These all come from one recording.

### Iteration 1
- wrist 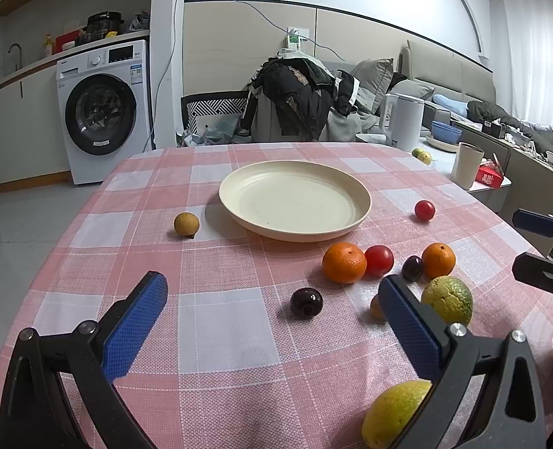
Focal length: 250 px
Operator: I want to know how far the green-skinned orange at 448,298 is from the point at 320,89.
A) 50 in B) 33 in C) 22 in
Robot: A

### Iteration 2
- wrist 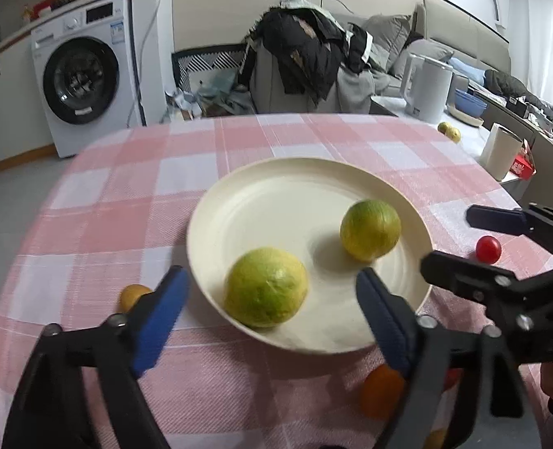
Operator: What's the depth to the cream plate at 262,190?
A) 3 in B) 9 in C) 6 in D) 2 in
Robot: B
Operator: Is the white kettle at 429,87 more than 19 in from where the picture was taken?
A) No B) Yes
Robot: B
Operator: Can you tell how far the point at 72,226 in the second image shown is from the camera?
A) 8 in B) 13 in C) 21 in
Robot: A
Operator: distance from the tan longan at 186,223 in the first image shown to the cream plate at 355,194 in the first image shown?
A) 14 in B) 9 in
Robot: B
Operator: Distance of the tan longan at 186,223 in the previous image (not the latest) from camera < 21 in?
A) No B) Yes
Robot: B
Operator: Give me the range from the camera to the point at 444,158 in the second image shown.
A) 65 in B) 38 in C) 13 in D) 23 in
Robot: C
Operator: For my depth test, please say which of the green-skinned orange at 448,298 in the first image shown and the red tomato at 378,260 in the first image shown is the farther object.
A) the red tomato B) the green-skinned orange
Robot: A
